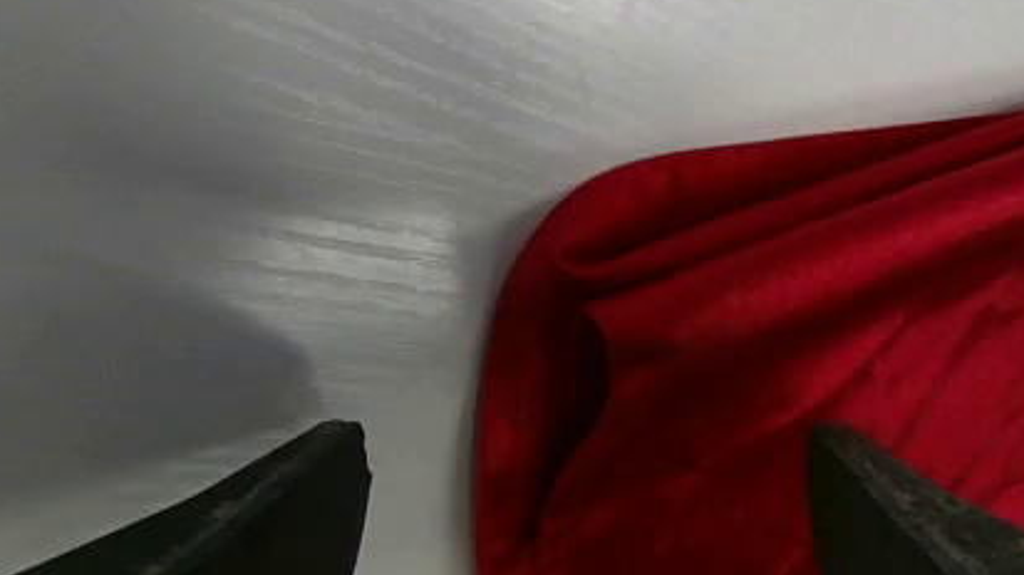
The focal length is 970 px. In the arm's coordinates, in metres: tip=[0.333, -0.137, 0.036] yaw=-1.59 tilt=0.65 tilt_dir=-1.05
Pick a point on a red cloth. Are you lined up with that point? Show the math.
Red cloth: at (965, 288)
Going straight down, the gripper lands at: (501, 356)
Offset right in the picture ~ 0.118 m
Offset up in the picture ~ -0.023 m (measured in the arm's xy plane; from this camera angle, the point appears above the landing spot)
Picture right, in the arm's axes = (cos(yaw), sin(yaw)) = (cos(-1.59), sin(-1.59)) = (-0.019, -1.000)
Picture up, in the arm's axes = (-sin(yaw), cos(yaw)) = (1.000, -0.019)
Move = offset right * picture right + offset up * picture up = 0.118 * (-0.019, -1.000) + (-0.023) * (1.000, -0.019) = (-0.025, -0.118) m
Target = tip + move = (0.333, -0.137) + (-0.025, -0.118) = (0.308, -0.255) m
Length of the move = sqrt((-0.025)**2 + (-0.118)**2) = 0.121 m
Lined up (within 0.02 m)? 0.121 >= 0.02, so no
